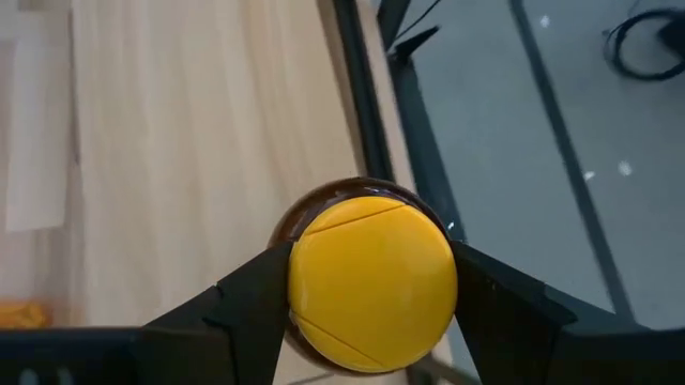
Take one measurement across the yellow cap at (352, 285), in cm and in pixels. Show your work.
Actual size ≈ 4.5 cm
Endpoints: (288, 285), (456, 285)
Apparent size = 456 − 288 = 168 px
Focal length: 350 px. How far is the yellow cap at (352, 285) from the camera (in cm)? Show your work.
Depth = focal length × actual size / apparent size = 350 × 4.5 / 168 = 9.4 cm
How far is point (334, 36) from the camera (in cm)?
32.8
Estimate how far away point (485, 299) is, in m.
0.082
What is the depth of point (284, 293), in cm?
9.2
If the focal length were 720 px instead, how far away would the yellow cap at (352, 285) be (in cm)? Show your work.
Depth = focal length × actual size / apparent size = 720 × 4.5 / 168 = 19.3 cm
